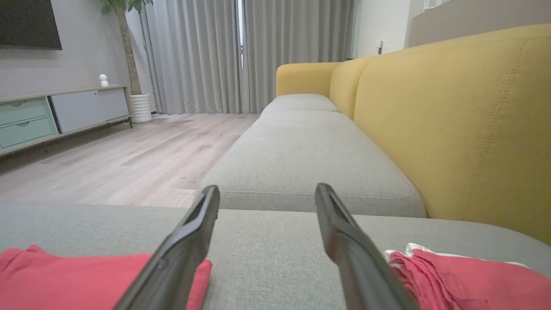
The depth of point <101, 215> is 38.9 cm.
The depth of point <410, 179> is 65.4 cm.
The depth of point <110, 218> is 38.2 cm.
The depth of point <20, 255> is 21.4 cm.
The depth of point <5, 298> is 17.1 cm.
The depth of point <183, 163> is 166.7 cm.
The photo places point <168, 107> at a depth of 378.2 cm.
